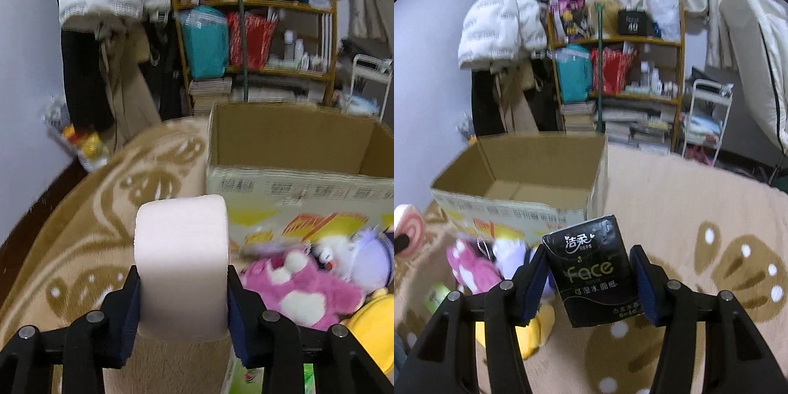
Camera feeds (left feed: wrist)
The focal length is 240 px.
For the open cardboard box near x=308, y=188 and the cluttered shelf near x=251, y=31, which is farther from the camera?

the cluttered shelf

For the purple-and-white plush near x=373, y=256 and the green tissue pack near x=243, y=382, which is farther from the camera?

the purple-and-white plush

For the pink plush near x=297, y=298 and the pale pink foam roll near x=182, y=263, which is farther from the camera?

the pink plush

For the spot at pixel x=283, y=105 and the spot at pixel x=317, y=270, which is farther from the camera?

the spot at pixel x=283, y=105

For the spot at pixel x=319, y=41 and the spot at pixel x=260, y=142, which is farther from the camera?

the spot at pixel x=319, y=41

